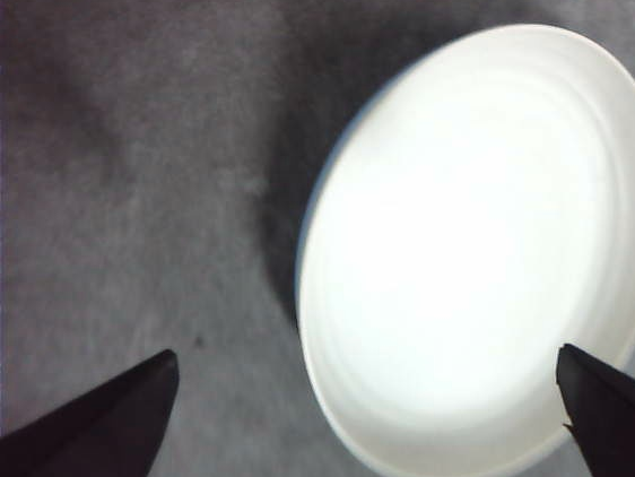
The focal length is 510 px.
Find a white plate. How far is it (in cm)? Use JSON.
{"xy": [488, 215], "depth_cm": 24.1}
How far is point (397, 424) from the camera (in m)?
0.25
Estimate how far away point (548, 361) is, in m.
0.28
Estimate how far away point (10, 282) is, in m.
0.18
